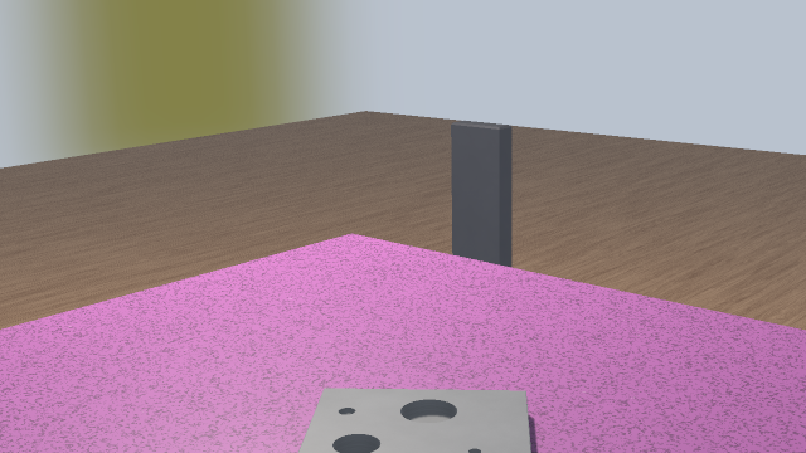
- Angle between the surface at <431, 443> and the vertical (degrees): 90
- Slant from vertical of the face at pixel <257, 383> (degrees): 90
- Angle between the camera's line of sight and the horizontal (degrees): 14
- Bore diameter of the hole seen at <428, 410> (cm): 3.6
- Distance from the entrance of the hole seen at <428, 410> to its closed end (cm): 0.9
